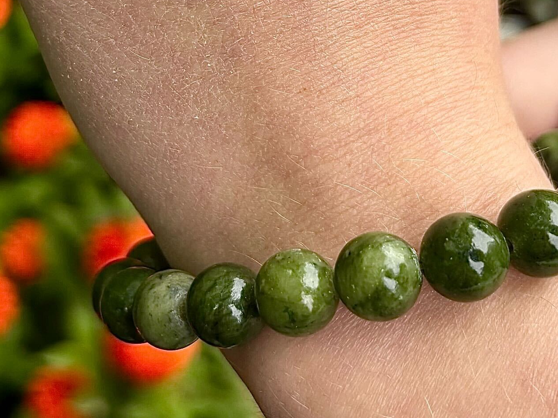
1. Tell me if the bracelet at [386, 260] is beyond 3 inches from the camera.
Yep.
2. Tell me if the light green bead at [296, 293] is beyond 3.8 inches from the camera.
Yep.
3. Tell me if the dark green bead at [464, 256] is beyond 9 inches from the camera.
Nope.
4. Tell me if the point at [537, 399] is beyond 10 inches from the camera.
Nope.
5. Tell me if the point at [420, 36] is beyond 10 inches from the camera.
Nope.
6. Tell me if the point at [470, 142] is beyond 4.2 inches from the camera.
Yep.
